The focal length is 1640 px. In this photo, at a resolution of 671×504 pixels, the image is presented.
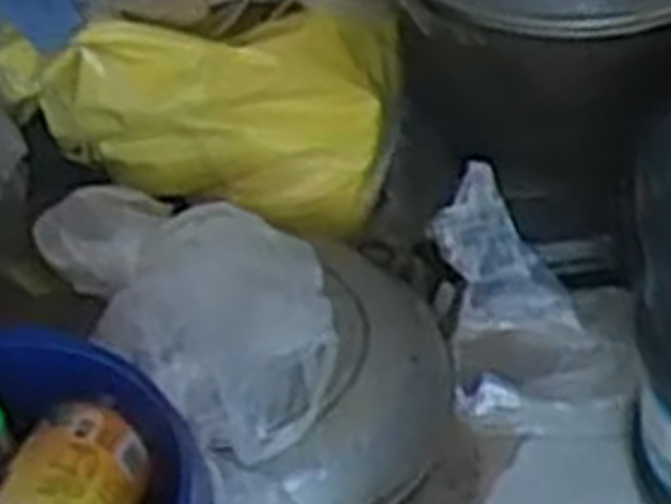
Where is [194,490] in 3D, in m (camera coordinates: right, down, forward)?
(-0.085, 0.144, 0.996)

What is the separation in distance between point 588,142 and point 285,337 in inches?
13.24

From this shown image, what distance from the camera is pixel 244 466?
124.3 cm

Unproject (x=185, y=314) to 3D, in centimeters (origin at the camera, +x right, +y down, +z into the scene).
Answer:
(-11.5, 4.7, 126.1)

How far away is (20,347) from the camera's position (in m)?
1.096

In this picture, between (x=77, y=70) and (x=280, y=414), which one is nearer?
(x=280, y=414)

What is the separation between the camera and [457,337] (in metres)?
1.477

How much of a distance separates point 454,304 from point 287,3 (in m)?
0.324

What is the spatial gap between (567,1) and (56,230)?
458 millimetres

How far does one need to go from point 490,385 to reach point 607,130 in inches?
9.63

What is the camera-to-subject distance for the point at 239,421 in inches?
49.65

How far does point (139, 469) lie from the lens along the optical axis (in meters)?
1.060

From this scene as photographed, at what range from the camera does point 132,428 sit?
1.066 metres

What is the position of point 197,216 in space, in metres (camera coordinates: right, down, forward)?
(-0.111, -0.029, 1.324)

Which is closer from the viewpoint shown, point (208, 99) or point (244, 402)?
point (244, 402)

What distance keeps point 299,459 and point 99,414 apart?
255 millimetres

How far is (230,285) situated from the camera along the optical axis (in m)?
1.284

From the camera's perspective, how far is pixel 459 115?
5.019 ft

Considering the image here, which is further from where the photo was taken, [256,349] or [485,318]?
[485,318]

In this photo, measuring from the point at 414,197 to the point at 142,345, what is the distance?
41.0 centimetres

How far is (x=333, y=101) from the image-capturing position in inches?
59.07
